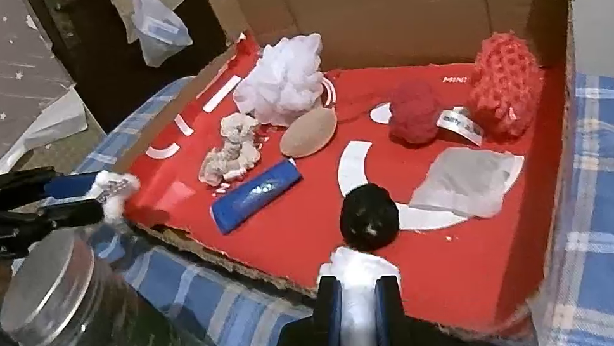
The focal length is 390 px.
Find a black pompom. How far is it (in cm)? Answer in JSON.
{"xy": [370, 220], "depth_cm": 21.6}
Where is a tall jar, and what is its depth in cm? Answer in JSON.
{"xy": [71, 312], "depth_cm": 11.3}
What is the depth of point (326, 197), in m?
0.281
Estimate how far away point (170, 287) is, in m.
0.266
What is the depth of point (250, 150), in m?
0.342
